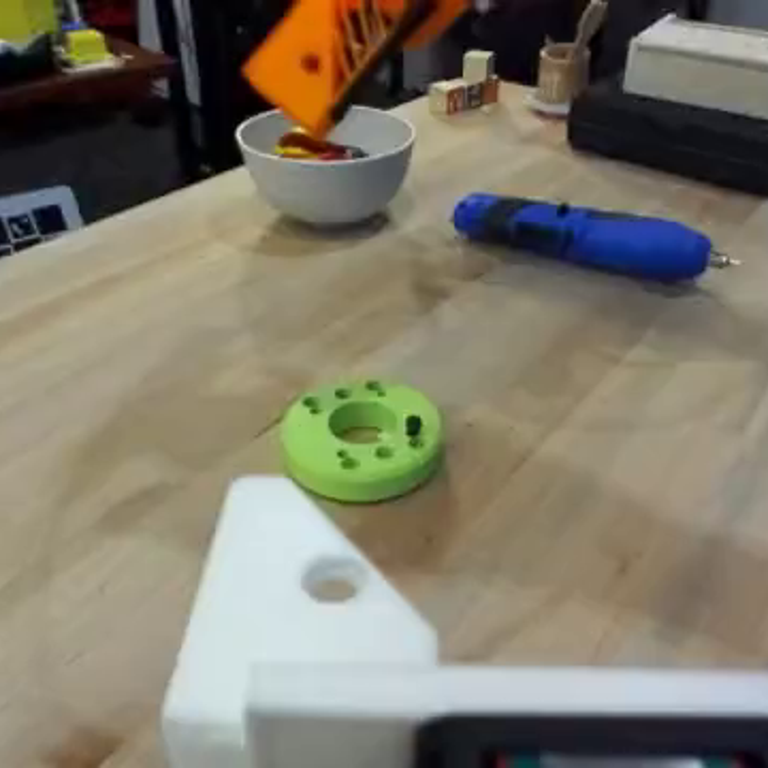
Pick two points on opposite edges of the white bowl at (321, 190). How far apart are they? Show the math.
Actual size ~ 13.0 cm
Edges: (247, 170), (407, 162)
Size in pixels = sqrt((407 - 247)**2 + (170 - 162)**2) = 160 px
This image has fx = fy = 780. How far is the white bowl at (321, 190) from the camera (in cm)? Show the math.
Depth = focal length * actual size / size in pixels = 780 * 13.0 / 160 = 63.4 cm
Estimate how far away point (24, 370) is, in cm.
49.3
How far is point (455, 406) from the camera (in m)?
0.48
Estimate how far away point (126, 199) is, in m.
2.93
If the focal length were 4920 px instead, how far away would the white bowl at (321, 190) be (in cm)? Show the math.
Depth = focal length * actual size / size in pixels = 4920 * 13.0 / 160 = 399.8 cm
